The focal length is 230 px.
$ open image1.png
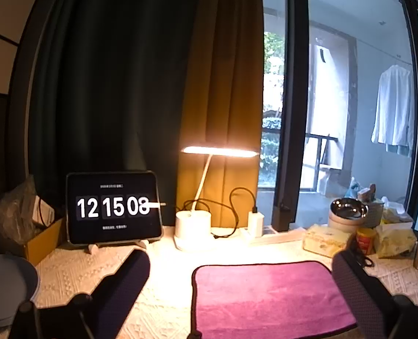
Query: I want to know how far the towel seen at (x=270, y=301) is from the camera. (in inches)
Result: 13.0
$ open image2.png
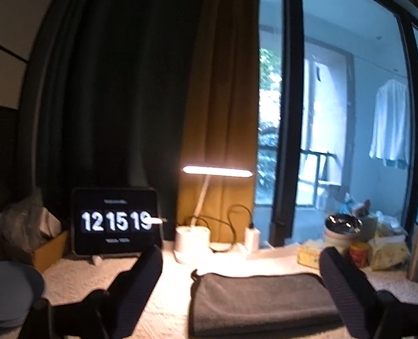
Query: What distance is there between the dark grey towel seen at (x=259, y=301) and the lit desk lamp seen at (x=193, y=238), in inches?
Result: 10.3
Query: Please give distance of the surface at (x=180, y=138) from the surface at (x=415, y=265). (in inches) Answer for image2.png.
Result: 29.3
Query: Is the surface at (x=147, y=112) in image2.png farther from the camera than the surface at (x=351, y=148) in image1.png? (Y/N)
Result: N
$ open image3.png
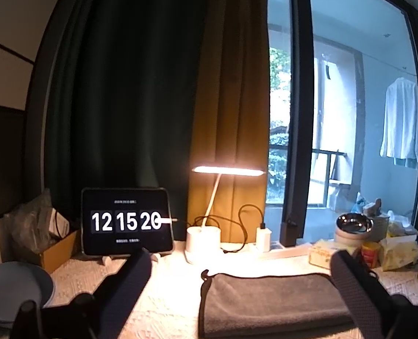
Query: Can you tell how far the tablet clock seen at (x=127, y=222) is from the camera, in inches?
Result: 21.9
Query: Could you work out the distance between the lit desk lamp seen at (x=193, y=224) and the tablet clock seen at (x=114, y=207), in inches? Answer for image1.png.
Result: 8.2
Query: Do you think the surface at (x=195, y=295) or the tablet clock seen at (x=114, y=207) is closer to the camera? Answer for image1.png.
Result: surface at (x=195, y=295)
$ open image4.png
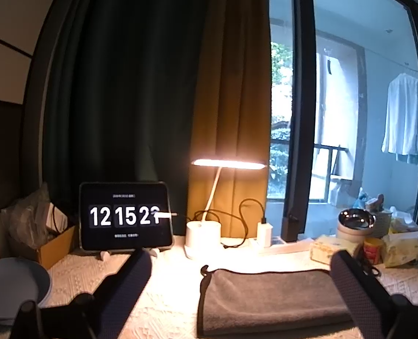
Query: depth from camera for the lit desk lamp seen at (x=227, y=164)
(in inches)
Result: 18.0
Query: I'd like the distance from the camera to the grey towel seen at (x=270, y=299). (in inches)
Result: 13.9
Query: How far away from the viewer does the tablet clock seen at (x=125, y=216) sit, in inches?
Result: 21.7
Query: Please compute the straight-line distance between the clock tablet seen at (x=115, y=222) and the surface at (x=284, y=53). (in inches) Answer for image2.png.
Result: 32.6
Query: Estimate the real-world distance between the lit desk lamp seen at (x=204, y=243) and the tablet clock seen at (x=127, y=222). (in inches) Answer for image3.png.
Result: 8.4
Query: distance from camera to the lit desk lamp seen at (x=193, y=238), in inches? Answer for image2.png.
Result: 22.9
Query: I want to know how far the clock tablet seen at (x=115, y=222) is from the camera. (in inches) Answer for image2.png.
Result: 21.7
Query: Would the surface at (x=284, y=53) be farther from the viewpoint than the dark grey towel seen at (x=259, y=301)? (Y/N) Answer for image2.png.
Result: Y
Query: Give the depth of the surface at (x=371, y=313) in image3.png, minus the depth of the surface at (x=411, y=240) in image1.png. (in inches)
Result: -13.1
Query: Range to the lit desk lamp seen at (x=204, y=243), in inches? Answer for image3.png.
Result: 22.7
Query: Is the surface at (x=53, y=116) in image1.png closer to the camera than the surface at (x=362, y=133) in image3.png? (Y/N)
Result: Y
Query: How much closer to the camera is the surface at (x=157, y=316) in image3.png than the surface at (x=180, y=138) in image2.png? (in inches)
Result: 12.9
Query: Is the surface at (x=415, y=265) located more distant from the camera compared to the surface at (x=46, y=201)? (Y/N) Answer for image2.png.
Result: N
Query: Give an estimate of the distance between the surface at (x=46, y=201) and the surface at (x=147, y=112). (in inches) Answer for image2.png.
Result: 15.7
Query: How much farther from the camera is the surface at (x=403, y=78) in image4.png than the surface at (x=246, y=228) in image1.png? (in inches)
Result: 27.8
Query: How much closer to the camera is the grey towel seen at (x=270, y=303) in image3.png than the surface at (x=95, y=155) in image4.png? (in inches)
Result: 9.2
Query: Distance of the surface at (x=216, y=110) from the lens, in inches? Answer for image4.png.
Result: 22.9
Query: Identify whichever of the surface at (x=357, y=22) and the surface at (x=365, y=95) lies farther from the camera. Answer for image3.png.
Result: surface at (x=365, y=95)
